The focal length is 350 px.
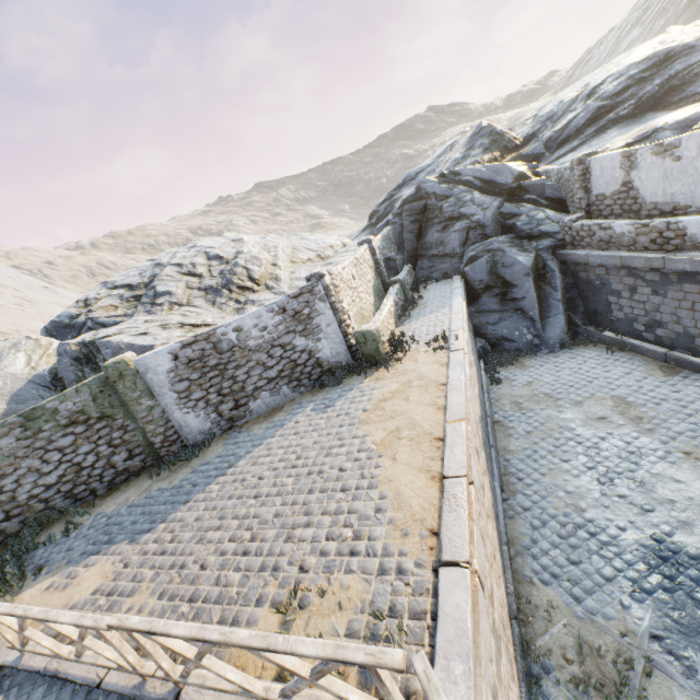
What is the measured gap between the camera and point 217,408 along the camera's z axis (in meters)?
10.2

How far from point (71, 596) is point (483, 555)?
7.39m

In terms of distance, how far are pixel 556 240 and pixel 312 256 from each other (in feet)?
43.0

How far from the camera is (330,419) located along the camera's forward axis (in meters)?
8.82

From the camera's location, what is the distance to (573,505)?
797 centimetres

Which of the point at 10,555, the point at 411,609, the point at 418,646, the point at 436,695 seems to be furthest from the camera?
the point at 10,555

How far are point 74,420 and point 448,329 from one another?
10901 mm

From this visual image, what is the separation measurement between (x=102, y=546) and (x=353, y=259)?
11070 millimetres

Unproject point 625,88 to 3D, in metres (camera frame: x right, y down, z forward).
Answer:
(15.09, -14.37, 19.20)

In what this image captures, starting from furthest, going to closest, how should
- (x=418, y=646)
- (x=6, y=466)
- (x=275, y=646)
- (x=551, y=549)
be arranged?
(x=6, y=466) > (x=551, y=549) > (x=418, y=646) > (x=275, y=646)

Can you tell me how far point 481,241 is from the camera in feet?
51.6

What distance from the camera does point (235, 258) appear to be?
1844cm

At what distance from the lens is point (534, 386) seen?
488 inches

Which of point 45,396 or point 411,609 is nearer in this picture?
point 411,609

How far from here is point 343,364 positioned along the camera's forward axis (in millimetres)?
11117

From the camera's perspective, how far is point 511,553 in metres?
7.52

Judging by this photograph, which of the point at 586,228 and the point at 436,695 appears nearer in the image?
the point at 436,695

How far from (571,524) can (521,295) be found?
30.9ft

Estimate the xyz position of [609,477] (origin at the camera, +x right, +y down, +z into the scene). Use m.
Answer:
(6.13, 3.01, 8.27)

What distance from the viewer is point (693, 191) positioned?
997 centimetres

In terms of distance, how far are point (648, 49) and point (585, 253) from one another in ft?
60.6

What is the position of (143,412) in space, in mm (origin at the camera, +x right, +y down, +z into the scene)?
(-5615, 1713, 9531)

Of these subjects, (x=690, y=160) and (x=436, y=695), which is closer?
(x=436, y=695)
